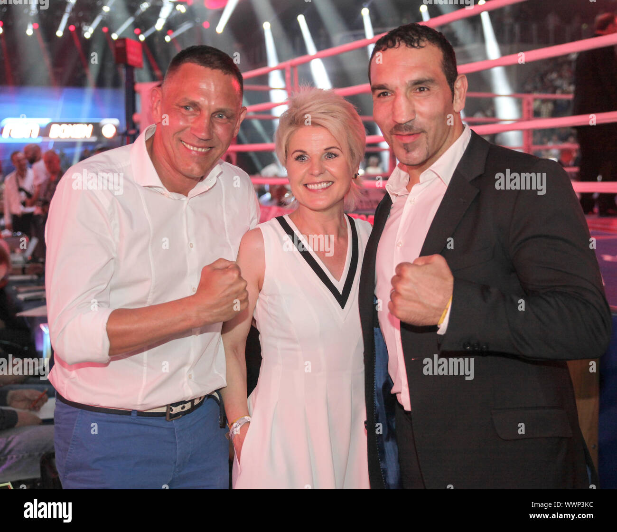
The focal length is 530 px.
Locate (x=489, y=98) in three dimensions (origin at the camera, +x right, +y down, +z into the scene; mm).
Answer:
(4682, -4337, 13641)

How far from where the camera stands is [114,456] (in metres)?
1.61

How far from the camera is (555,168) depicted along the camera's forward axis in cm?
126

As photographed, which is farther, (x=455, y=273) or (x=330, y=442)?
(x=330, y=442)

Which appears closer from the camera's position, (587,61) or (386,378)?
(386,378)

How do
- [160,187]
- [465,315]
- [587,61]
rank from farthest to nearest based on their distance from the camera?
[587,61] > [160,187] > [465,315]

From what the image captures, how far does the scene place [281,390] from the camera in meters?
1.76

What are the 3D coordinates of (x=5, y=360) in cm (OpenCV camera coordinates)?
(-203, 63, 352)

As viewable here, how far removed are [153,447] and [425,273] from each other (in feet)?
3.41

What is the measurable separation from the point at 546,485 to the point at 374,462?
0.51 metres

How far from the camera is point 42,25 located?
13016 mm

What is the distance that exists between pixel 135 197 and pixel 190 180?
20cm

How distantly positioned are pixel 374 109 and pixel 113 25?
14168 mm

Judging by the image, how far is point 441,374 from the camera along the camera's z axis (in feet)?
4.51

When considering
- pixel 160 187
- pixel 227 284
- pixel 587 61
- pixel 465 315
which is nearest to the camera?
pixel 465 315

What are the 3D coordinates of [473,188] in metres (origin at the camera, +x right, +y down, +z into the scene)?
(0.43, -0.20, 1.37)

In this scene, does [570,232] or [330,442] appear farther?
[330,442]

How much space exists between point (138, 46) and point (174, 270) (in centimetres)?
321

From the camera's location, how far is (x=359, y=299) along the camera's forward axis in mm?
1674

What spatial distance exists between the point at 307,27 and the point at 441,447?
14.1 metres

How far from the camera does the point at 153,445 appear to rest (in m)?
1.65

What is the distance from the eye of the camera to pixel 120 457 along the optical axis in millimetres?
1613

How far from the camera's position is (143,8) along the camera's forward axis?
13.2 m
